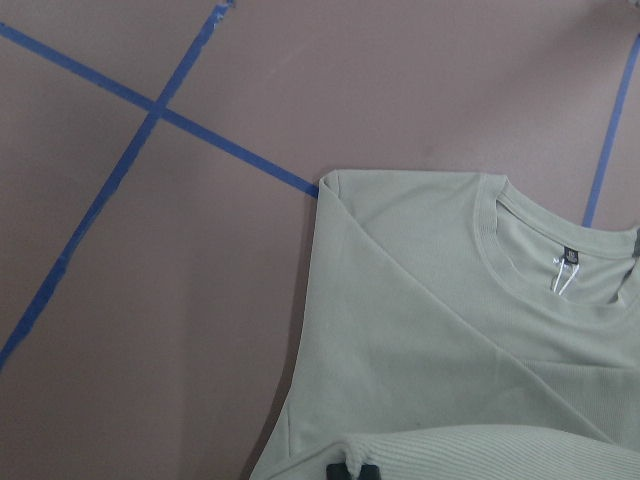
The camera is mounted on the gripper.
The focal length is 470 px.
In this image, the depth of the surface at (592, 426) is roughly 40.9 centimeters.
In this image, the depth of the surface at (56, 389) is roughly 32.6 centimeters.
In this image, the depth of the surface at (315, 416) is roughly 36.2 centimeters.
In this image, the depth of the surface at (585, 247) is roughly 44.6 centimeters.
In this image, the depth of the surface at (211, 383) is roughly 35.0 centimeters.
In this image, the depth of the surface at (4, 276) is roughly 33.3 centimeters.
The distance from the camera to the surface at (164, 109) is 38.0 centimeters.
